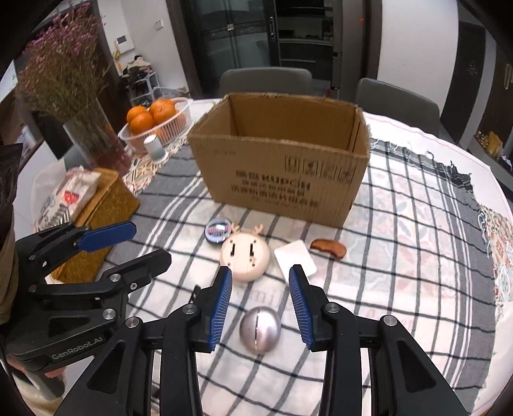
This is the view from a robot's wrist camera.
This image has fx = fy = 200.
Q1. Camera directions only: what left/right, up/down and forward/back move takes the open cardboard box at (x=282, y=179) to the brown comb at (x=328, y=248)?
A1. Right 7.2 centimetres, down 9.3 centimetres, forward 2.9 centimetres.

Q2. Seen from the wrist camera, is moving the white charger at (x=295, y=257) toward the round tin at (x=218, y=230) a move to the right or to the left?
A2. Left.

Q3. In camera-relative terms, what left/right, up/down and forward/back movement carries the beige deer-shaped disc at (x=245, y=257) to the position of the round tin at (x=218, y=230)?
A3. Left 4.6 centimetres, up 3.3 centimetres, forward 4.6 centimetres.

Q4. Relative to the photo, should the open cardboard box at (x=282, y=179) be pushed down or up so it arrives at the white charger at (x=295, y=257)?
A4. Down.

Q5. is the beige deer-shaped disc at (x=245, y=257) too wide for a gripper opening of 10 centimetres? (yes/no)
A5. No.

